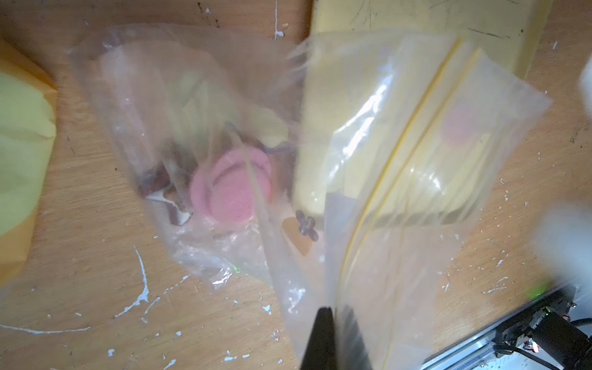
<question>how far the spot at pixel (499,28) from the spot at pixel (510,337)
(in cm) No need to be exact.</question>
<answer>Around 47cm.</answer>
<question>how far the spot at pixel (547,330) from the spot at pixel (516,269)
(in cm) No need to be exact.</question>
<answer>Around 13cm.</answer>
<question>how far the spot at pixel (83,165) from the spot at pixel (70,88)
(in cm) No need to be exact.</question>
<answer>Around 4cm.</answer>
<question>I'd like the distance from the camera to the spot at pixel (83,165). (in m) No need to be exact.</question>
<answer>Around 0.17m.</answer>
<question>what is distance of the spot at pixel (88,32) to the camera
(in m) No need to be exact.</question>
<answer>Around 0.15m.</answer>
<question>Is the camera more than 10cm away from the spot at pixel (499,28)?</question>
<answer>Yes.</answer>
